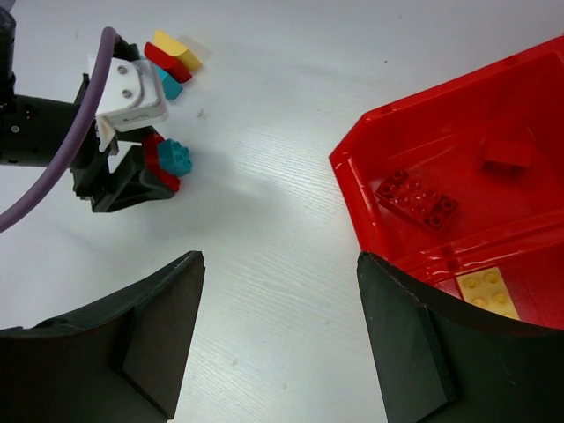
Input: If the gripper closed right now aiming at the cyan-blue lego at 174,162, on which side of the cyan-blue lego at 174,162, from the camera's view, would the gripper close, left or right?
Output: right
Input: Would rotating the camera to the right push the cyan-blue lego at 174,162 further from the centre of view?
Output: yes
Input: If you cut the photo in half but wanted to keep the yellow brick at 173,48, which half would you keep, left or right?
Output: left
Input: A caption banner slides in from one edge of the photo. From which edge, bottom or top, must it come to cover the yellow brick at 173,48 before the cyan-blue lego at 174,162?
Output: top
